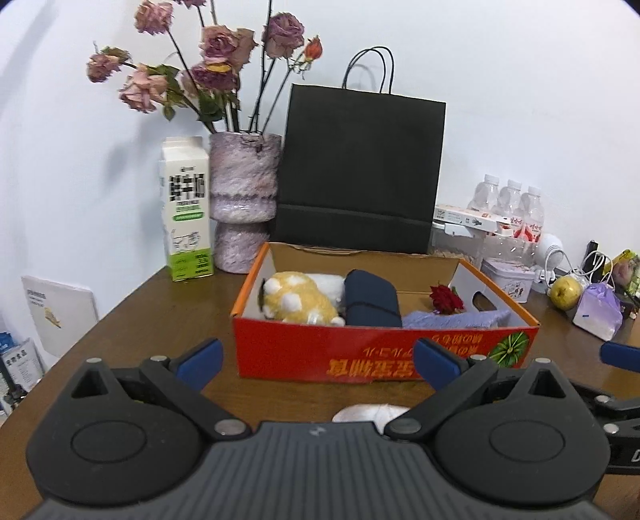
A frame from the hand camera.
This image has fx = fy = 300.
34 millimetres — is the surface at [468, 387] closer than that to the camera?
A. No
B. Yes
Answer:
A. No
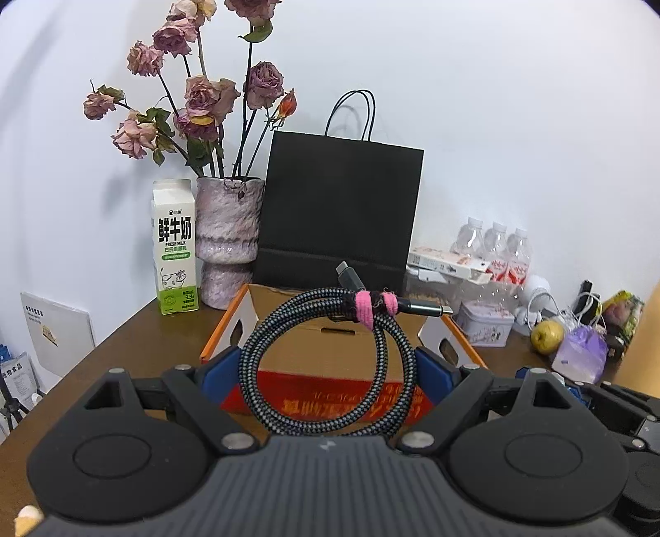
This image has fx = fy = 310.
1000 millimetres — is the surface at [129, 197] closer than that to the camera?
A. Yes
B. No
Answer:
A. Yes
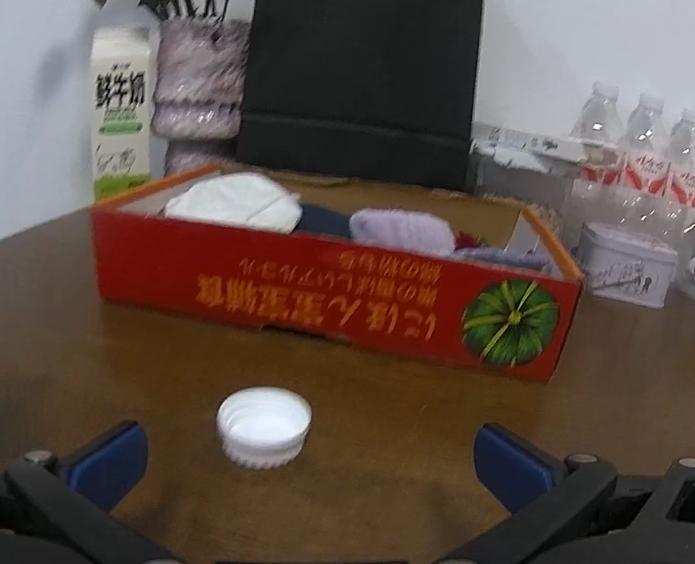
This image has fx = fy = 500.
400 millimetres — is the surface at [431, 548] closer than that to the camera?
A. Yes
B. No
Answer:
A. Yes
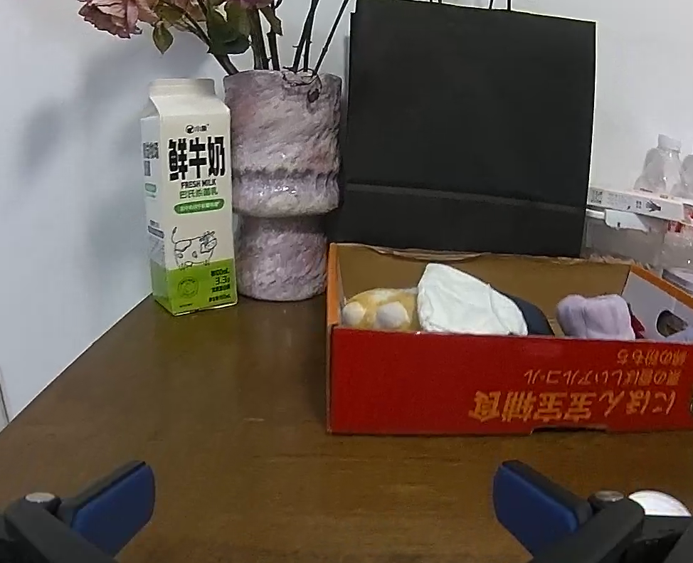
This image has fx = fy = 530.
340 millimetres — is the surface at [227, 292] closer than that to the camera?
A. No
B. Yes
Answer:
A. No
